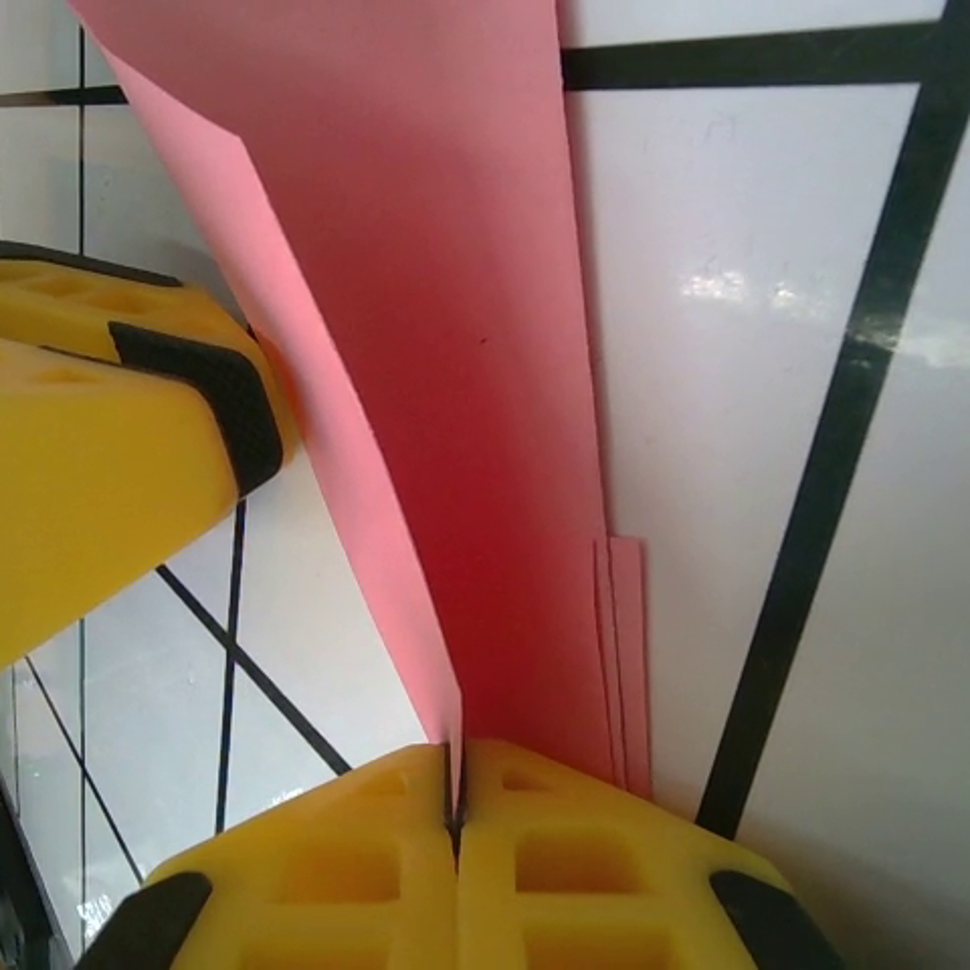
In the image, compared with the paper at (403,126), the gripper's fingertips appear lower.
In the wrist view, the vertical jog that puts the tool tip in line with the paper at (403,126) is 70 mm up.
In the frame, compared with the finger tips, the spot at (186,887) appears lower.
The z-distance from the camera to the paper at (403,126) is 83 mm.
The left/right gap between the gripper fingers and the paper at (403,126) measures 6 mm to the left.
